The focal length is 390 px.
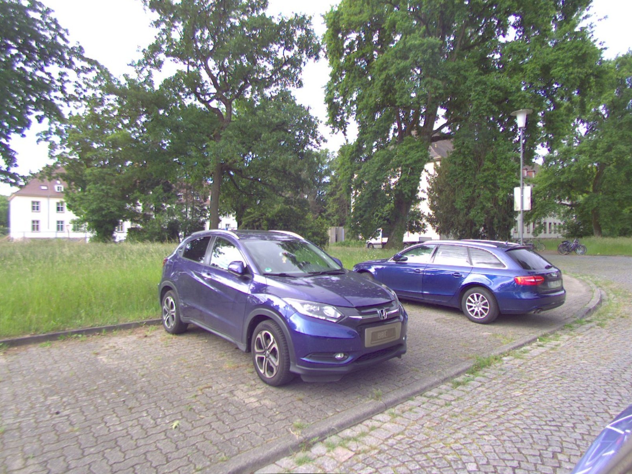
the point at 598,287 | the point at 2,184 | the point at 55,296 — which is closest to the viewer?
the point at 55,296

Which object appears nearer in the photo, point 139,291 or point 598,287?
point 139,291

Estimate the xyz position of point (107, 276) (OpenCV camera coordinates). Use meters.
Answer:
(-4.18, 0.77, 7.74)

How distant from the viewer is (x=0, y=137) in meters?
21.2

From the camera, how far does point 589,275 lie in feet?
50.4

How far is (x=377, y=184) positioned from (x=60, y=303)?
1941cm

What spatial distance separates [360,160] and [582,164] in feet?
107

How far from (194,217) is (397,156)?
28.1 m

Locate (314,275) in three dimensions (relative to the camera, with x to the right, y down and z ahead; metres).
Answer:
(-0.02, 0.43, 4.62)

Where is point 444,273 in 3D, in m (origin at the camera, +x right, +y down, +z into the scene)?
(2.50, 0.68, 7.74)

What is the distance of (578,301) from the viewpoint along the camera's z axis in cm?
902

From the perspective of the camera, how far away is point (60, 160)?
4211cm

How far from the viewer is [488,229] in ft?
157

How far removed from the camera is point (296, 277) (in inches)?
172

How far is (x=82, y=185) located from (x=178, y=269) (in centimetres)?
4739

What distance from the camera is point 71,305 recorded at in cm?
645

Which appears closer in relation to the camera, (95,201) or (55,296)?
(55,296)

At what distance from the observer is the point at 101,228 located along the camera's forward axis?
43.3 metres

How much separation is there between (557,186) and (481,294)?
165ft

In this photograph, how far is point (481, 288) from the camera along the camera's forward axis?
7159mm

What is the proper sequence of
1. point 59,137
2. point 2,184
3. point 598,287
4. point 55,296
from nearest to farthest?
point 55,296 → point 598,287 → point 2,184 → point 59,137

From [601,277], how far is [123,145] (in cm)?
2343

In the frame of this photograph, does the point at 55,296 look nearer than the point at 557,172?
Yes
